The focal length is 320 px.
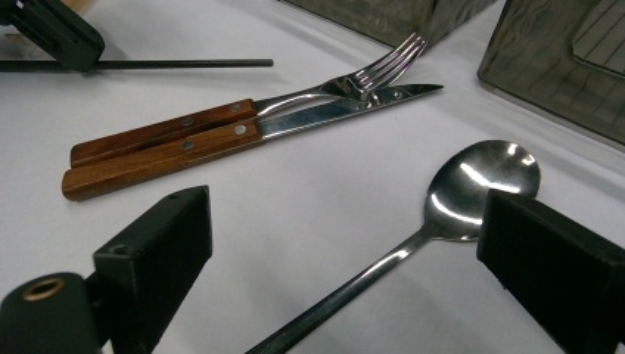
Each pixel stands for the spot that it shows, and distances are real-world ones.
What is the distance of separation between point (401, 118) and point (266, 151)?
7.5cm

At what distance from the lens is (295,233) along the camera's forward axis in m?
0.137

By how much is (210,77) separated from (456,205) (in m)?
0.167

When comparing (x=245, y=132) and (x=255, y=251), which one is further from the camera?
(x=245, y=132)

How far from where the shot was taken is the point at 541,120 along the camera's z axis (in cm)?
16.7

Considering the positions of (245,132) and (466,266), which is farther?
(245,132)

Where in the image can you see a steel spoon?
(484,183)

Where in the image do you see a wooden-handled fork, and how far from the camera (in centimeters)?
[369, 73], 19.2 centimeters

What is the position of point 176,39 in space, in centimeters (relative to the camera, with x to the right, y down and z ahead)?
(-10.3, -10.6, 24.3)

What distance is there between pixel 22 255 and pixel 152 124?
3.20 inches

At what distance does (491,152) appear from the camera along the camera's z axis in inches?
5.18

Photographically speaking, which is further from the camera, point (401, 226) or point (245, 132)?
point (245, 132)

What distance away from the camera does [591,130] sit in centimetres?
15.8

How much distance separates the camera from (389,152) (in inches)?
6.30

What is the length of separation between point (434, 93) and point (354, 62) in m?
0.055

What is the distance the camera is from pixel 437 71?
0.644 feet

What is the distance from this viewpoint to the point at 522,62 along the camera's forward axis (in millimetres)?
162

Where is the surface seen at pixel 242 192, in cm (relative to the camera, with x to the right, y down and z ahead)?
(-3.3, 0.7, 15.2)

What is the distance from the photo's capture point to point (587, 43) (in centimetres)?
13.9
